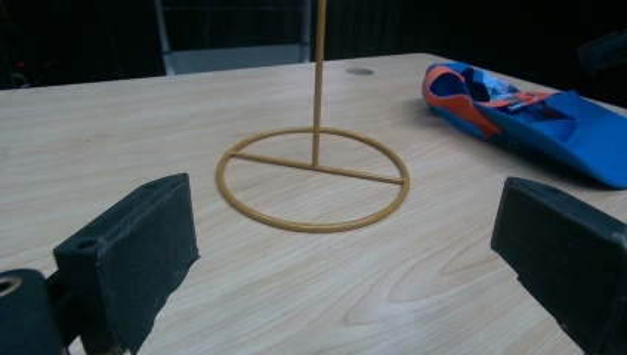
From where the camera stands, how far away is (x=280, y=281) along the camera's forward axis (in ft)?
0.579

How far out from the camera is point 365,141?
32.5 centimetres

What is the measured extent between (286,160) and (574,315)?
23.2 cm

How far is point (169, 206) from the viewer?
0.248 ft

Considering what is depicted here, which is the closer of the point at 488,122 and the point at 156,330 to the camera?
the point at 156,330

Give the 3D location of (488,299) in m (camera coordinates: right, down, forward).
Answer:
(0.095, 0.066, 0.172)

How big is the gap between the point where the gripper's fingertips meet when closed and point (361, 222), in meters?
0.109

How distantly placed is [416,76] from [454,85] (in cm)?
21.3

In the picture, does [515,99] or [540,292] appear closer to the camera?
[540,292]

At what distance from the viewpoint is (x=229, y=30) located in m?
1.815

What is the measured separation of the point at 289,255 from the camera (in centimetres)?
19.4

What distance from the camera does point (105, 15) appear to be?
4.287 feet

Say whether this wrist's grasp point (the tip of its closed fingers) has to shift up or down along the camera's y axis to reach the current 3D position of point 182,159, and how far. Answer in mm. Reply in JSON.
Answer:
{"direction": "up", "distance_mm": 24}

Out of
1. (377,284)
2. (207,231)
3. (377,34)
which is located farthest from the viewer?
(377,34)

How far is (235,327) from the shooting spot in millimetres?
153

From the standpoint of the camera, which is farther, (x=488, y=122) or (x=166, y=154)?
(x=488, y=122)

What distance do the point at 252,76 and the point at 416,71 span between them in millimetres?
297

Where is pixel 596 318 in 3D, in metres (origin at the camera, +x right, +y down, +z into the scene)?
(0.059, 0.029, 0.066)

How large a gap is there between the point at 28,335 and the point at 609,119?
474mm

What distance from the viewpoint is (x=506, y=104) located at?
380 mm

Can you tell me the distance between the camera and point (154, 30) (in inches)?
59.12

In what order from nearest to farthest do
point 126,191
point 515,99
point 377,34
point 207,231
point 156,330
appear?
point 156,330, point 207,231, point 126,191, point 515,99, point 377,34

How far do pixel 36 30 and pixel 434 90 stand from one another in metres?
1.828

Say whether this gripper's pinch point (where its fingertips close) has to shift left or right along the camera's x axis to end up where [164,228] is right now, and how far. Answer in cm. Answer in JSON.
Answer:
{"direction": "left", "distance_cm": 4.4}

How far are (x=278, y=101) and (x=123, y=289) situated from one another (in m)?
0.382

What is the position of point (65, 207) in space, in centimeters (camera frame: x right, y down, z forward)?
(-17.3, 2.1, 22.2)

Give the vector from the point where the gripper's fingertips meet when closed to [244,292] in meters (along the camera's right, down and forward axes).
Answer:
(-0.046, 0.053, 0.056)
